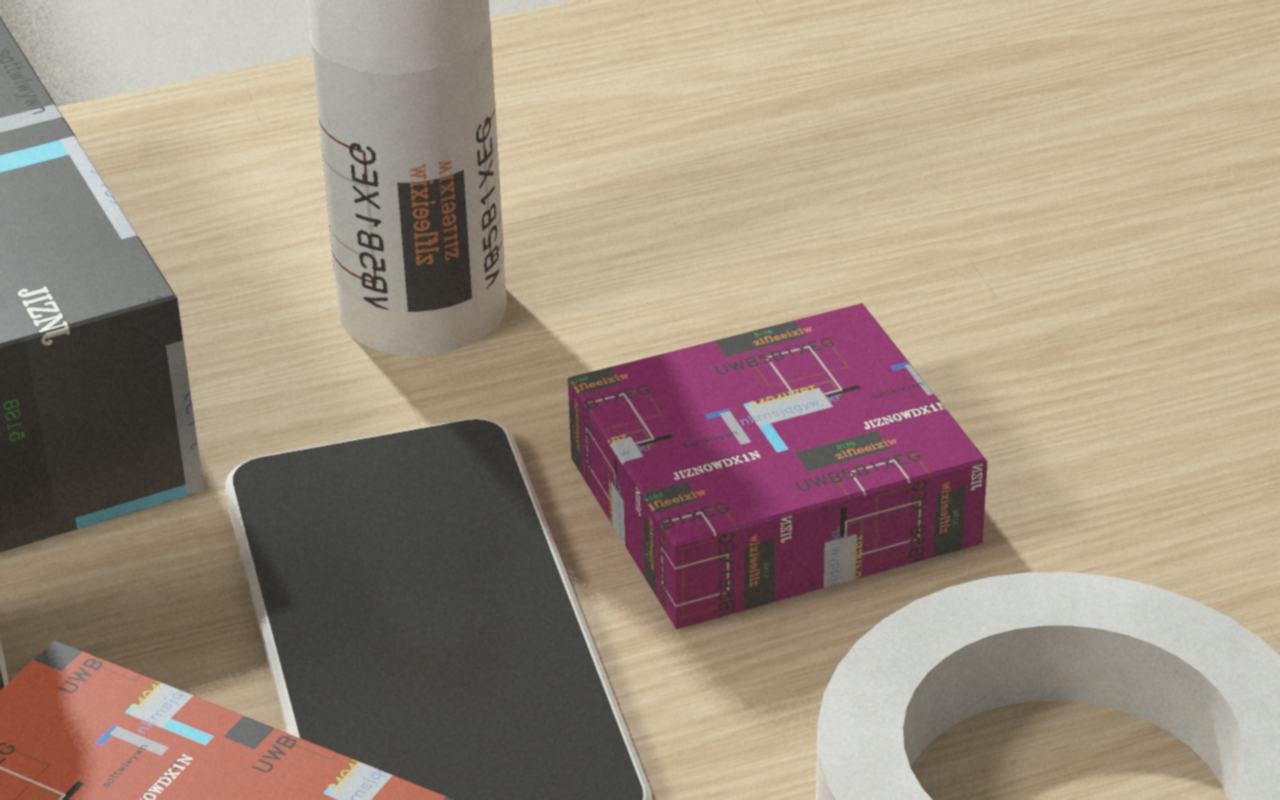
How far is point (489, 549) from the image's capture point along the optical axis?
0.771 m

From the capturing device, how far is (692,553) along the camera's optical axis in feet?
2.441

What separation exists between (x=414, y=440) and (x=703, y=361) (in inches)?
3.10

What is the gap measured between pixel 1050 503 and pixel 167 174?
0.297 m

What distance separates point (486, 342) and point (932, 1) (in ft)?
0.751

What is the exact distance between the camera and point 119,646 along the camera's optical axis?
0.757m

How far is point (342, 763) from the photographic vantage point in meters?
0.631

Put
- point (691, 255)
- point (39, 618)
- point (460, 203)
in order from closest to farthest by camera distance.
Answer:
point (39, 618)
point (460, 203)
point (691, 255)

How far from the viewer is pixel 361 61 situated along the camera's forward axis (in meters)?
0.795

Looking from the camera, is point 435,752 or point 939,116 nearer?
point 435,752

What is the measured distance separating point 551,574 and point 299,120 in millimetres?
241

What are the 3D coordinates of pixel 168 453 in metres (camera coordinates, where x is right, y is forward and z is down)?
(-0.121, 0.792, 0.014)

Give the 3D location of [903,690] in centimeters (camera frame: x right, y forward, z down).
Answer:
(6.0, 70.4, 6.6)

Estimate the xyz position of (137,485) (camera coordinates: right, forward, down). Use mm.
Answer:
(-130, 794, 22)

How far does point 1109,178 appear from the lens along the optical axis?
2.997 feet

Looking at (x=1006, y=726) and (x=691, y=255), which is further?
(x=691, y=255)

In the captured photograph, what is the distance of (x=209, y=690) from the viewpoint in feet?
2.441

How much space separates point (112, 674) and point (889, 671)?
178mm

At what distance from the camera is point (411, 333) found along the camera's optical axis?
846 millimetres

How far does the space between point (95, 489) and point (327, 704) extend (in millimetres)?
102

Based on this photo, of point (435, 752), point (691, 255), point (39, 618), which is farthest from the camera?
point (691, 255)

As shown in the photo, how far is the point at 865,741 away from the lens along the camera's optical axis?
2.266 feet
